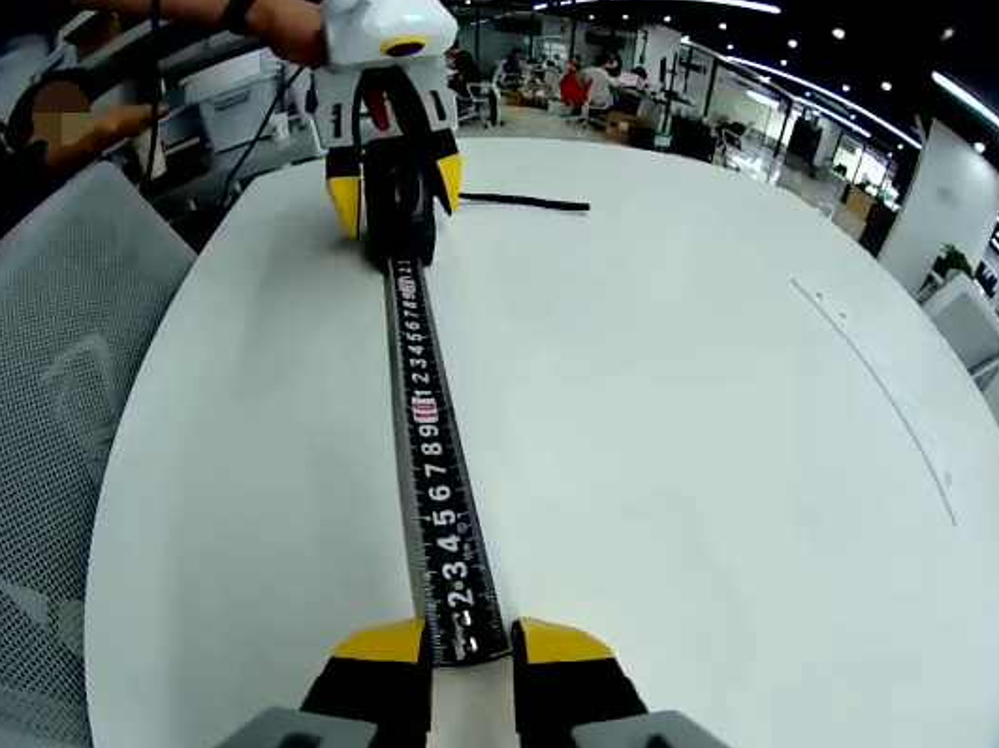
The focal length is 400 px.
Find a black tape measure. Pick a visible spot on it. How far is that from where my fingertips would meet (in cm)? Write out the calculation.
Where the fingertips would meet: at (488, 616), depth ≈ 12.5 cm
Black tape measure: at (467, 632), depth ≈ 11.6 cm
Ahead = object depth − fingertip depth = 11.6 − 12.5 = -0.9 cm
Right of the fingertips ≈ -0.7 cm
Down from the fingertips ≈ 0.1 cm
Total distance = √(ahead² + right² + down²) = √((-0.9)² + (-0.7)² + 0.1²) = 1.1 cm
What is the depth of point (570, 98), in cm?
368.0
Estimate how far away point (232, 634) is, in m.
0.12
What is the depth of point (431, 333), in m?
0.21
